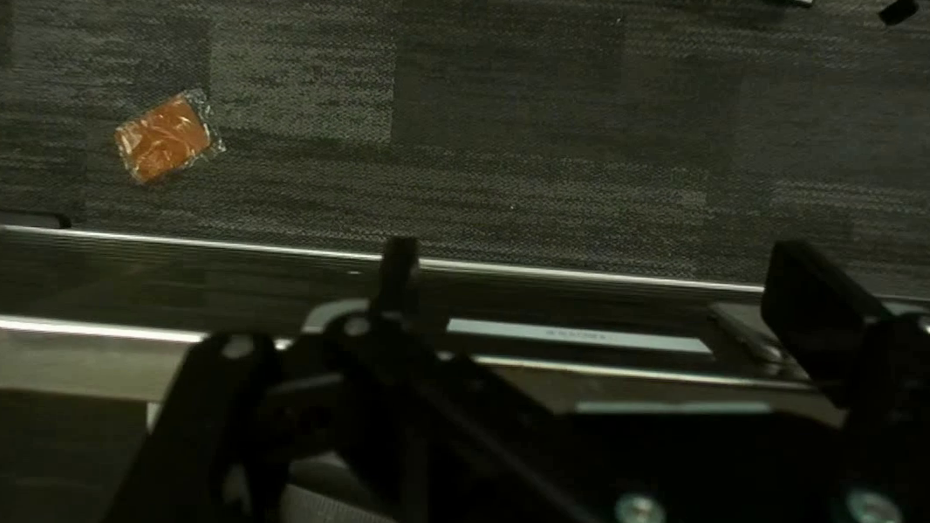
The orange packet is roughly 0.110 m across.
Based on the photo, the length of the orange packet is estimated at 0.162 m.
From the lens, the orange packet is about 1.027 m away.
